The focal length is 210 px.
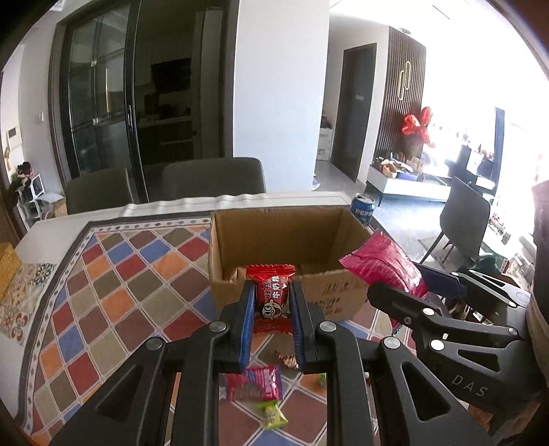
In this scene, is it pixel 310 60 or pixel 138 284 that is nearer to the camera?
pixel 138 284

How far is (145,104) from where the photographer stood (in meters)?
2.47

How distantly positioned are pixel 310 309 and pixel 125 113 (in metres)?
1.66

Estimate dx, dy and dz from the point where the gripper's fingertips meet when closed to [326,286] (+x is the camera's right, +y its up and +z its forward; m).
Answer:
(0.067, -0.031, 0.117)

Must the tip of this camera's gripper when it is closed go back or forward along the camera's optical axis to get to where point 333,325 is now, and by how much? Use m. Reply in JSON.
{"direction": "back", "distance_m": 0.052}

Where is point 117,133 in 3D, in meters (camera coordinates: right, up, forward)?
(-2.053, 1.333, 2.021)

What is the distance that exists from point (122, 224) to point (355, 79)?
3.47 meters

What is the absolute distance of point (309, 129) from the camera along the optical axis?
1.32 m

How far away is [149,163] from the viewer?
291.0 cm

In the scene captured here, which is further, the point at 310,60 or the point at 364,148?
the point at 364,148

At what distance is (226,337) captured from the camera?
7.6 cm

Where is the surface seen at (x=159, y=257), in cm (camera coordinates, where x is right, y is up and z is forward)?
(-26.4, -5.6, 44.3)

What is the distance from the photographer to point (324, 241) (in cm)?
40.0

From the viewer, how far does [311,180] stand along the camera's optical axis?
5.126ft

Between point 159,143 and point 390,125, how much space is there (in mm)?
3307

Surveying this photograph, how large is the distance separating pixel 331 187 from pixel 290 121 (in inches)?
59.30

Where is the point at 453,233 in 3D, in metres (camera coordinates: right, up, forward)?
(1.231, -0.004, 1.040)

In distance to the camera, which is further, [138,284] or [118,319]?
[138,284]

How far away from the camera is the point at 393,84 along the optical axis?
169.1 cm

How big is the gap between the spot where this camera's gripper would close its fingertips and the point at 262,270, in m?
0.02

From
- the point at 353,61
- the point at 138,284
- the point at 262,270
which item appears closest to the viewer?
the point at 262,270

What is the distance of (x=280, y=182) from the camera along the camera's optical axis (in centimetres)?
152.9

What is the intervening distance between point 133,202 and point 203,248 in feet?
1.64

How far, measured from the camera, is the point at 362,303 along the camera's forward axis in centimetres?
30.6

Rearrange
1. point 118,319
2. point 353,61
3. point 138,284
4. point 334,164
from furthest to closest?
point 334,164
point 353,61
point 138,284
point 118,319

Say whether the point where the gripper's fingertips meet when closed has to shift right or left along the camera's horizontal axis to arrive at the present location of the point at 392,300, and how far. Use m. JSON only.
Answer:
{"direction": "right", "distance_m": 0.074}

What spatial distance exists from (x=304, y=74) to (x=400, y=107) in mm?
1636
